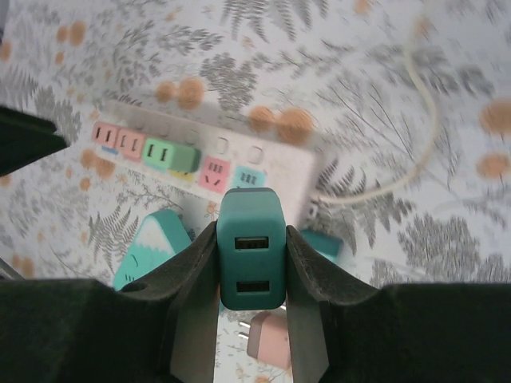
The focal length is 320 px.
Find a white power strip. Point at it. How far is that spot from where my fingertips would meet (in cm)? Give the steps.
Where the fingertips would meet: at (253, 230), depth ≈ 14.9 cm
White power strip: at (249, 161), depth ≈ 31.4 cm
Forward = object depth − fingertip depth = 31.4 − 14.9 = 16.5 cm
Right of the fingertips ≈ -0.6 cm
Down from the fingertips ≈ -4.8 cm
Distance = √(forward² + right² + down²) = √(16.5² + (-0.6)² + (-4.8)²) = 17.2 cm
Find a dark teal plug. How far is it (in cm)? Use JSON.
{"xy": [251, 225], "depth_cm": 11.6}
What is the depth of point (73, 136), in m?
0.495
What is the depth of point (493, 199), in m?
0.248
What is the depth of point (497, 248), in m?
0.247
